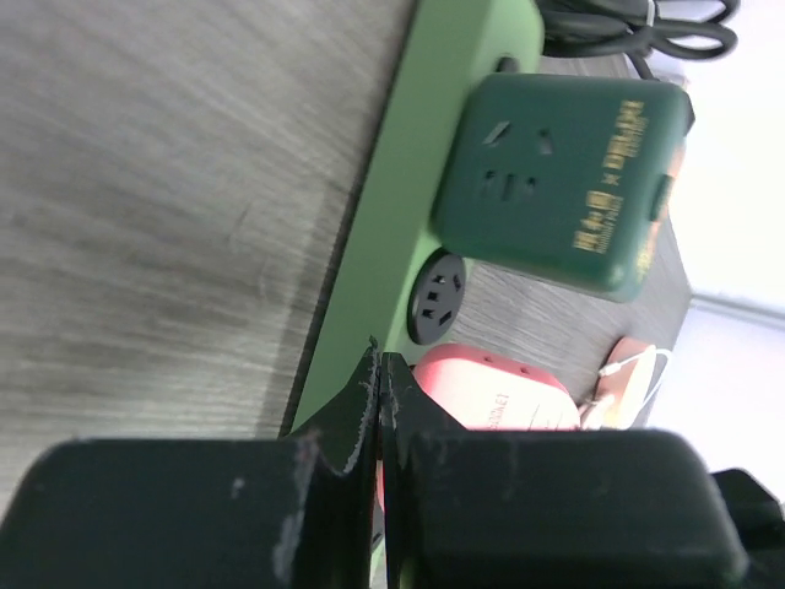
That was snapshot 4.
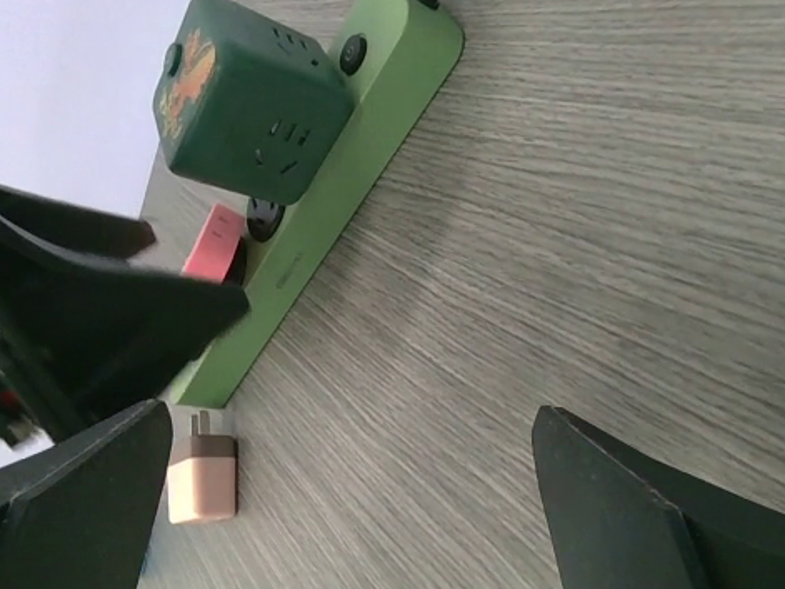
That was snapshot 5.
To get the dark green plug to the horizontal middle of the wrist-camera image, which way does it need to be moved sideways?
right
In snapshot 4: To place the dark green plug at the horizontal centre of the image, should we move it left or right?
left
